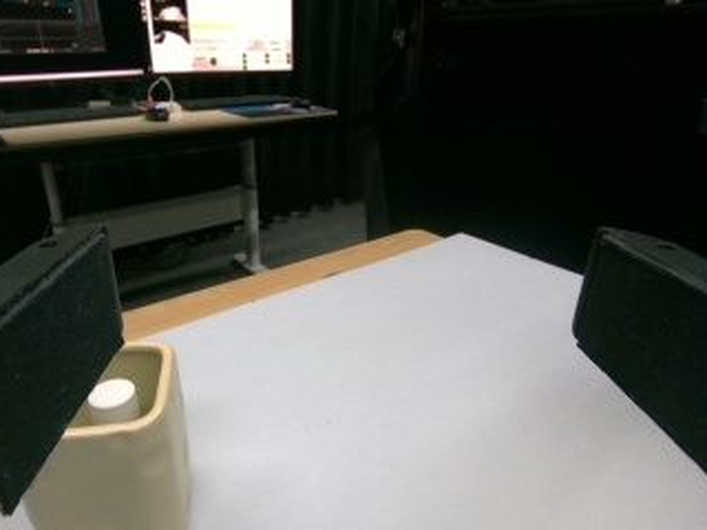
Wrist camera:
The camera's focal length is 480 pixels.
Check which of the cup located at (120, 464) and point (679, 506) is farther from the camera. Probably point (679, 506).
Check which of point (551, 460) and point (487, 202) is farther from the camera. Probably point (487, 202).
Check which of point (272, 473) and point (328, 398) is farther from the camera. Probably point (328, 398).
Check which of point (257, 330) and point (169, 506) is farther from the camera. Probably point (257, 330).
What's the length of the vector from point (169, 506) to the cup located at (120, 464)? No need to be exact. 5 cm or so.
